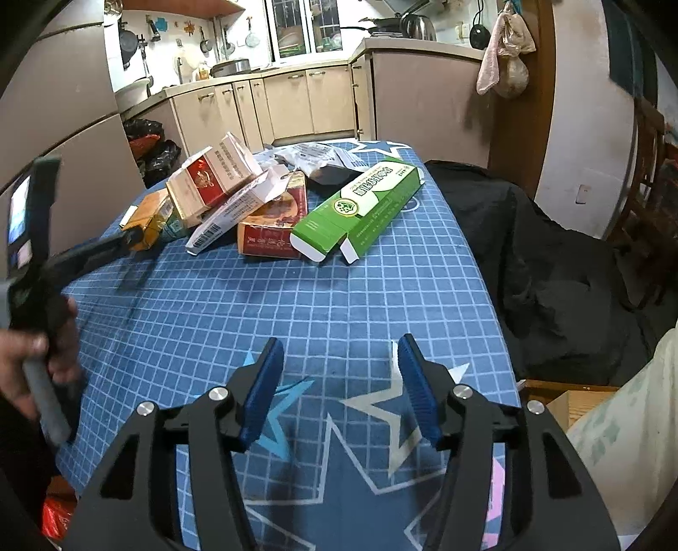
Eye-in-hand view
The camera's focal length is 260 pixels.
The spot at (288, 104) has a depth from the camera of 78.0 in.
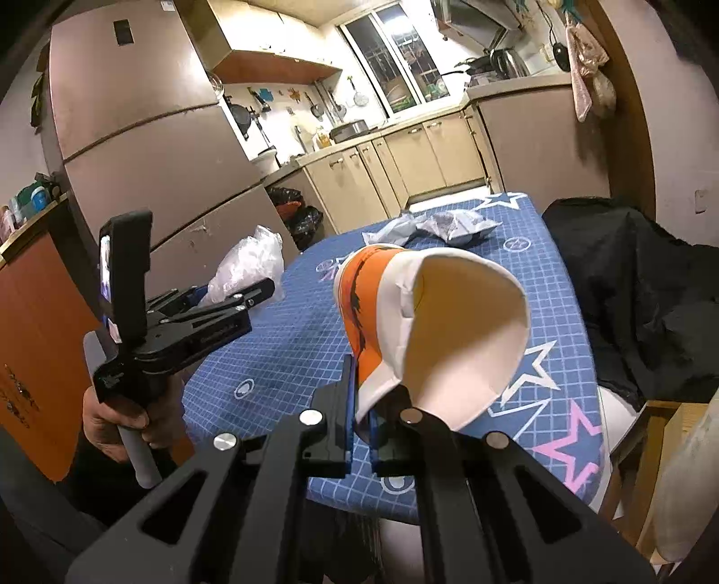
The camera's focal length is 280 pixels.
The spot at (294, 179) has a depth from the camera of 47.9 in.
